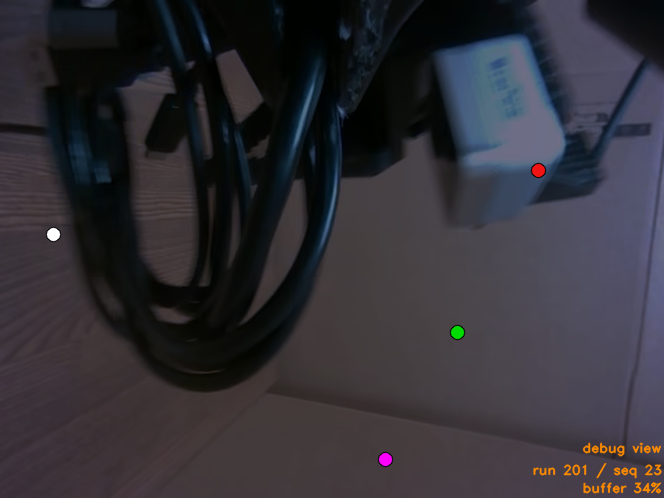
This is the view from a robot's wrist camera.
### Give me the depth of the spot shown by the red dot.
12.0 cm

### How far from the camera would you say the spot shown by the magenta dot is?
71.2 cm

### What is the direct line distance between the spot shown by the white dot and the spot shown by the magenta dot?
57.6 cm

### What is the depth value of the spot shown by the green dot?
87.8 cm

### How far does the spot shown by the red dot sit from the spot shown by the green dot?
80.0 cm

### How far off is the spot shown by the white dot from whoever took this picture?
43.3 cm

